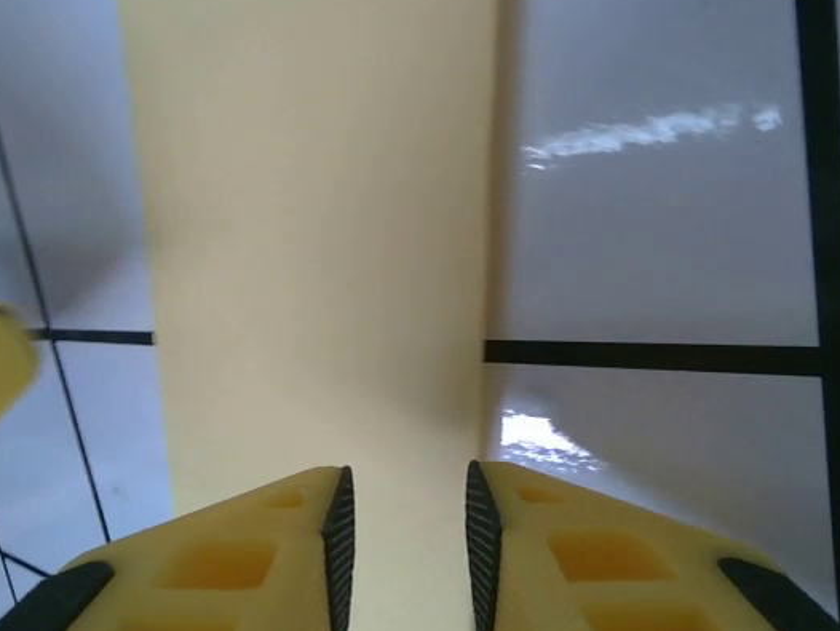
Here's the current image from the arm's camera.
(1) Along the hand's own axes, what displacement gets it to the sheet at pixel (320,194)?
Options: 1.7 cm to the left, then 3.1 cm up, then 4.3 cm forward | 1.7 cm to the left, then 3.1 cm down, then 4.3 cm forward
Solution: 1.7 cm to the left, then 3.1 cm up, then 4.3 cm forward
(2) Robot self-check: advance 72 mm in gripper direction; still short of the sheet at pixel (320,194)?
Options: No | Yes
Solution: No
